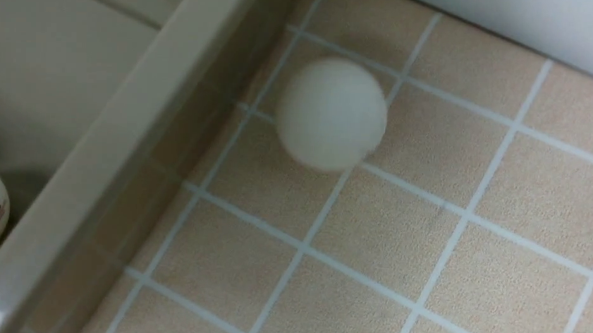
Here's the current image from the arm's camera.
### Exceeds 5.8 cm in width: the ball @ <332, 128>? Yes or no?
no

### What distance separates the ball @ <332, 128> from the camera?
21.8 cm

